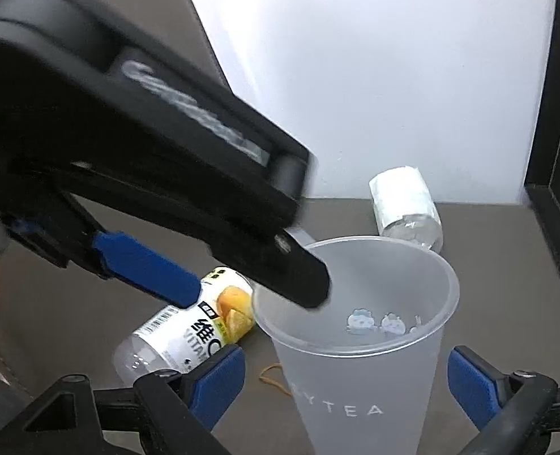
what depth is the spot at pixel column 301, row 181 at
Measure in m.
0.103
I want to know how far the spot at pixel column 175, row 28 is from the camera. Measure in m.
0.452
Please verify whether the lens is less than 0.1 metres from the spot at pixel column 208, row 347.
nope
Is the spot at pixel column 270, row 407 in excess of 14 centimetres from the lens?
yep
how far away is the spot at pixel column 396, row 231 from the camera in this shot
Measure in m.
0.385
